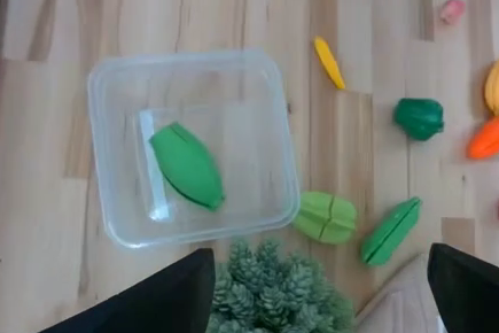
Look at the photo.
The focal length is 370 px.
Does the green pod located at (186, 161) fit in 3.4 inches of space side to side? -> Yes
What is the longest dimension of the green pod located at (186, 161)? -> 3.5 inches
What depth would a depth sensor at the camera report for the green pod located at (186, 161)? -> 13.6 inches
